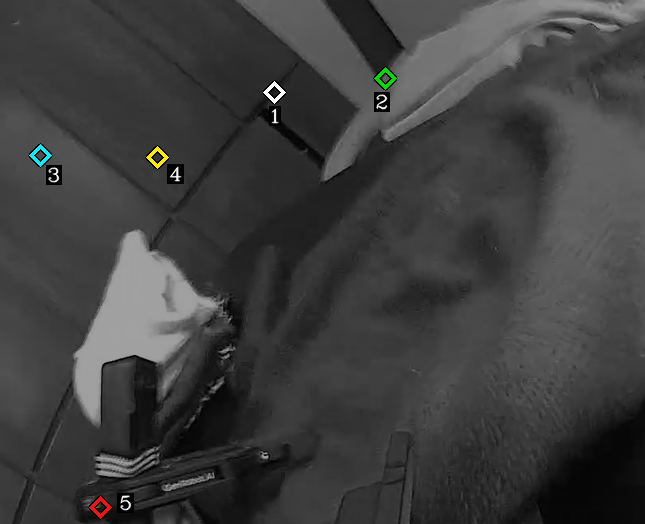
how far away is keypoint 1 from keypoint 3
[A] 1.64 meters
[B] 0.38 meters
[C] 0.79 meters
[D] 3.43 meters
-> [C] 0.79 meters
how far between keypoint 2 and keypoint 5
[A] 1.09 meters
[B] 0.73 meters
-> [A] 1.09 meters
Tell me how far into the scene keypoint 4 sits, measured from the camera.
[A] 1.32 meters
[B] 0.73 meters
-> [A] 1.32 meters
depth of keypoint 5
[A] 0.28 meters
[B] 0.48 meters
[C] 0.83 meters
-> [A] 0.28 meters
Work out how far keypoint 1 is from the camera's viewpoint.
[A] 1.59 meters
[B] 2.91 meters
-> [A] 1.59 meters
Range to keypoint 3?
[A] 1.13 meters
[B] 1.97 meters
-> [A] 1.13 meters
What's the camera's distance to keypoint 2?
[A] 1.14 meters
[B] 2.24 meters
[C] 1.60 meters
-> [A] 1.14 meters
